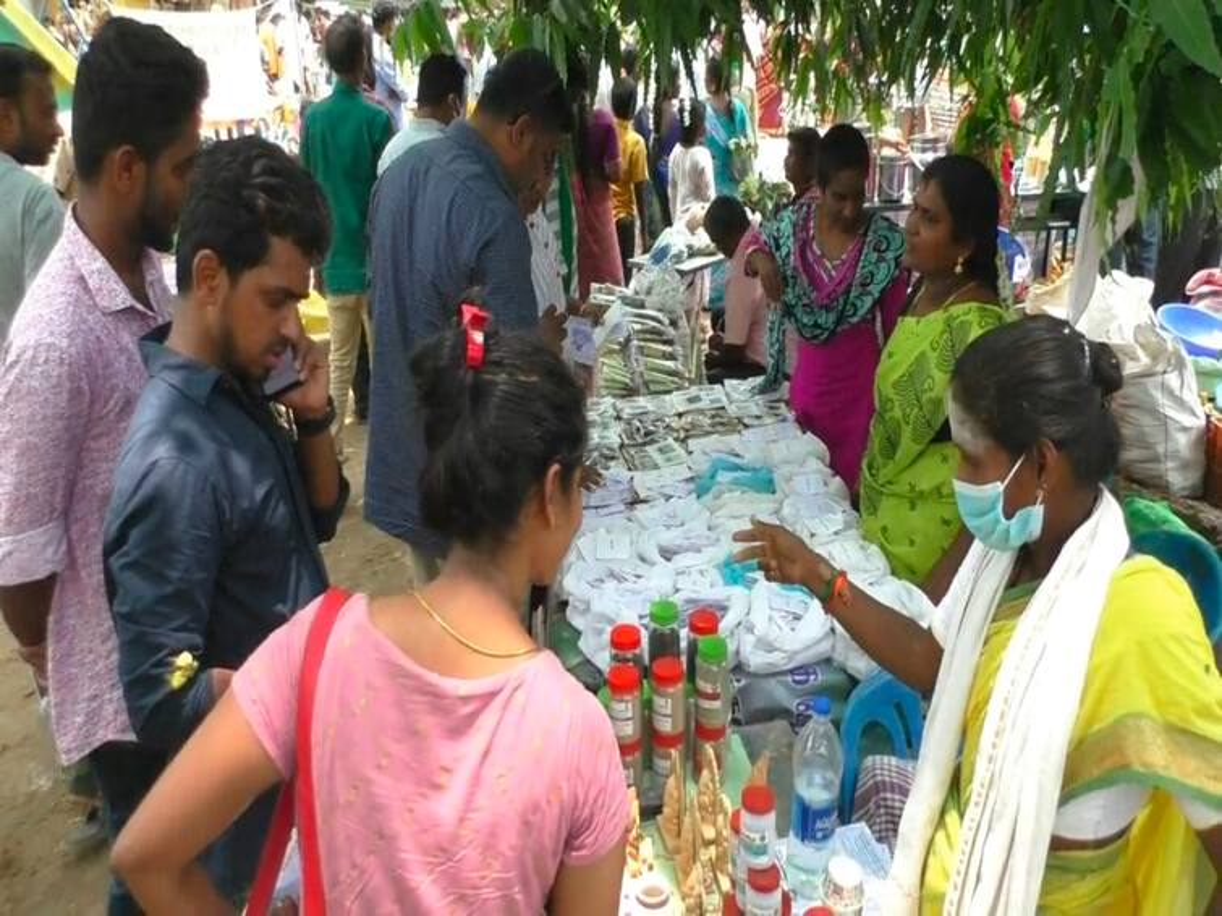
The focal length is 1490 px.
[INFO] the plastic water bottle at <814, 800> grasp width: 0.07 m
[INFO] sensor-to-man holding mobile phone at <227, 462> distance: 1.82 m
[INFO] the bottle with green cap at <712, 682> grip opening: 0.05 m
[INFO] point-to-point distance the bottle with green cap at <712, 682>–the plastic water bottle at <814, 800>: 0.25 m
[INFO] longest side of the plastic water bottle at <814, 800>: 0.29 m
[INFO] depth at the gold chain necklace at <465, 640>: 1.52 m
